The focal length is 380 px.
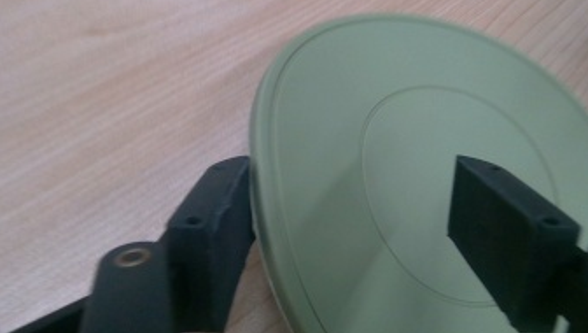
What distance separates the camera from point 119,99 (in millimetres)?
145

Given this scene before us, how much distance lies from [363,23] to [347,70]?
0.034m

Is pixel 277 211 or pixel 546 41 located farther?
pixel 546 41

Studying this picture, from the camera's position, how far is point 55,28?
15.1cm

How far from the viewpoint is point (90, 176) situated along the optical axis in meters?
0.133

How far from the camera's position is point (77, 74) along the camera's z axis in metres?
0.146

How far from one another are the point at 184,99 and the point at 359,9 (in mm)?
97

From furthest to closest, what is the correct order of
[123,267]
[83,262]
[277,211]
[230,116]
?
[230,116]
[83,262]
[277,211]
[123,267]

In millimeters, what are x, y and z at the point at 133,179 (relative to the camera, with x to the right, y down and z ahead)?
(-56, 5, 134)

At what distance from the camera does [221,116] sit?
0.489 ft

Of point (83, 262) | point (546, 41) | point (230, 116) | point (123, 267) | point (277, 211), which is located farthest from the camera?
point (546, 41)

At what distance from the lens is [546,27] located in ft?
0.673

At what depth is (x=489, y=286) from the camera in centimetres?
8.1

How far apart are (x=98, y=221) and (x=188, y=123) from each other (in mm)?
46

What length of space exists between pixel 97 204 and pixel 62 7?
0.279 ft

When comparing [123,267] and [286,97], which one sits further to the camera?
[286,97]

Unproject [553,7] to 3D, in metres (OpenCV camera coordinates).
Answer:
(0.152, -0.093, 0.213)

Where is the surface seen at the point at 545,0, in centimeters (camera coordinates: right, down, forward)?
(14.7, -9.7, 21.3)

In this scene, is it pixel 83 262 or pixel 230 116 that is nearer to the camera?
pixel 83 262

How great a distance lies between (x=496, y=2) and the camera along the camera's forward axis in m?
0.205

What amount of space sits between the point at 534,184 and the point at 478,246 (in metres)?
0.079

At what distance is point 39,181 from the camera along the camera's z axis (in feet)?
0.424

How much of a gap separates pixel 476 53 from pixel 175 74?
0.131 meters
